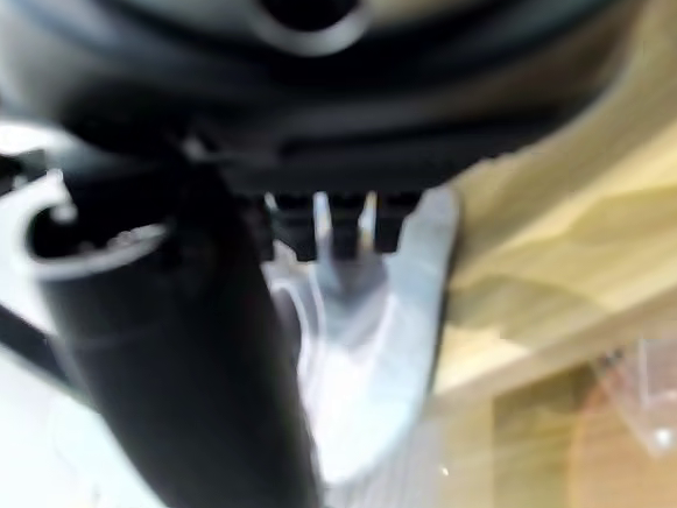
[INFO] camera-nearest of the point at (614,217) and the point at (103,421): The point at (103,421)
[INFO] further back: the point at (296,411) or the point at (607,166): The point at (607,166)
[INFO] the point at (267,332) compared to the point at (533,276), nearer: The point at (267,332)
[INFO] the point at (598,293) camera range: 0.107 metres
[INFO] estimated 3D distance, the point at (607,166) to the point at (103,421): 0.178 metres
